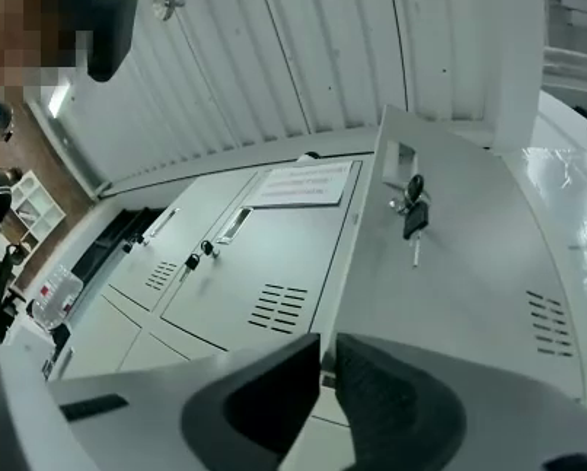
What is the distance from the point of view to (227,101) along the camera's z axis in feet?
5.315

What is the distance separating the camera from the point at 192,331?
29.6cm

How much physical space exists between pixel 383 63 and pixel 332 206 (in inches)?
49.68

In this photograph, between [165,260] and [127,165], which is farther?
[127,165]

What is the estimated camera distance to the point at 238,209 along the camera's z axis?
48.7 centimetres

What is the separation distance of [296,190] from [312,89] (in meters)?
1.259

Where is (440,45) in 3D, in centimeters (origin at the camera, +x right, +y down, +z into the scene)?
(78.9, -107.0, 80.8)

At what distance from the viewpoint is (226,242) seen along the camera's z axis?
1.357ft

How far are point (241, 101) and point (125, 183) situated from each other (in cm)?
288.8

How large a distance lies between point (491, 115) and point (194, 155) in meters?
2.624

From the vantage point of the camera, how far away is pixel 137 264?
0.488 metres

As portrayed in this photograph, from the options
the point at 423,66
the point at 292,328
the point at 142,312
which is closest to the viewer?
the point at 292,328

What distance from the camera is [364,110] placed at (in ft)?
4.253

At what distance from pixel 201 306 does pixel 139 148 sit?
3.167m

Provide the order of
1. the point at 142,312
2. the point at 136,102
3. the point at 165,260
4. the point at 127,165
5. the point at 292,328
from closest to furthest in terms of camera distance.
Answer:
the point at 292,328 → the point at 142,312 → the point at 165,260 → the point at 136,102 → the point at 127,165

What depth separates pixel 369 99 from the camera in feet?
4.043

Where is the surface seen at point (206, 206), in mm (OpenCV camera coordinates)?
(-228, -74, 560)

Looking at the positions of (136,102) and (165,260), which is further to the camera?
(136,102)

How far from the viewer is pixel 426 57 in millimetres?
894

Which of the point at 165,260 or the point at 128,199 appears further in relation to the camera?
the point at 128,199

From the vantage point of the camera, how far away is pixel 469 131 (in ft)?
3.184

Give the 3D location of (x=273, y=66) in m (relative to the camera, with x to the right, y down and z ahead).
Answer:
(-0.173, -1.154, 1.283)

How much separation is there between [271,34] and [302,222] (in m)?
1.477
